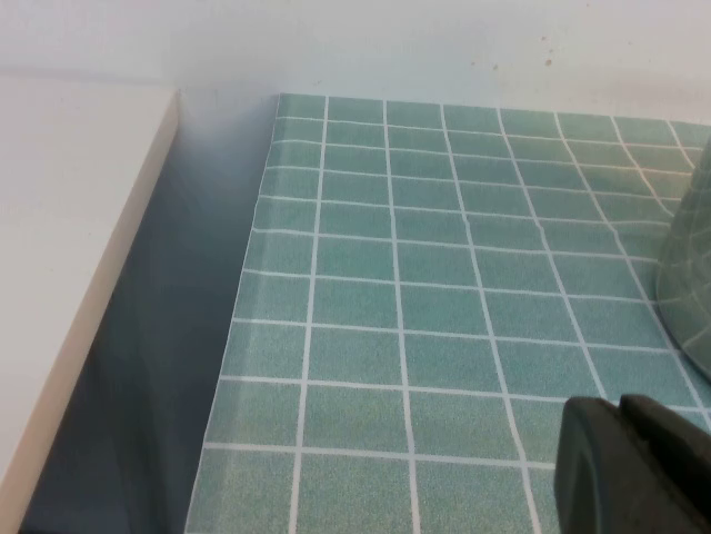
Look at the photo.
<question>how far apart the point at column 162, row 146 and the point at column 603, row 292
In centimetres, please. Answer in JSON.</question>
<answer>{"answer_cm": 33.1}</answer>
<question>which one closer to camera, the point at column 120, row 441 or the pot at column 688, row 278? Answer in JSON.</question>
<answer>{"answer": "pot at column 688, row 278"}</answer>
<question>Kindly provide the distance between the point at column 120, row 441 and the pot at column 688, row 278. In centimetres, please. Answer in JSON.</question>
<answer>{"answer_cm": 64.4}</answer>
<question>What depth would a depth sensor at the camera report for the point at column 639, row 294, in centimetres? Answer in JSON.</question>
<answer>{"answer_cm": 38.9}</answer>
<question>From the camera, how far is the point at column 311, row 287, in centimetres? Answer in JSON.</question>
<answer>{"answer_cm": 36.5}</answer>
